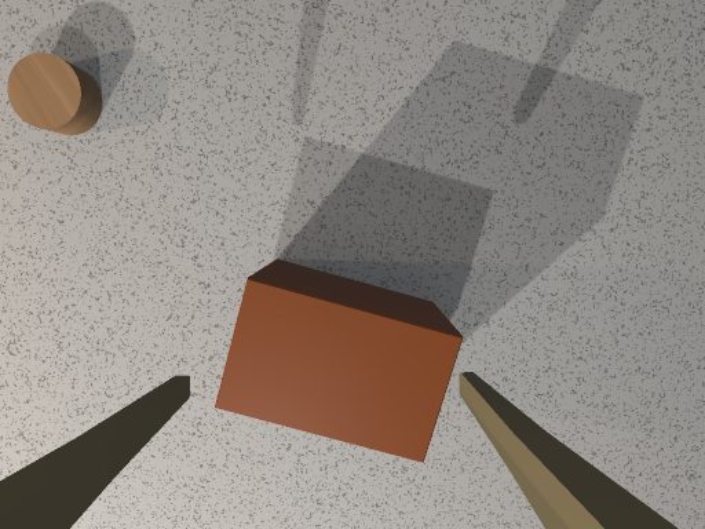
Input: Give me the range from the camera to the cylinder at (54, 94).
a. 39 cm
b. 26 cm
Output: b
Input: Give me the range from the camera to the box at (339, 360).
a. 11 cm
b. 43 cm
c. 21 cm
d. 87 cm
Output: c
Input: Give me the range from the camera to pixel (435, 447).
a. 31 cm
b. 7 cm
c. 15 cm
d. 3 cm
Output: a
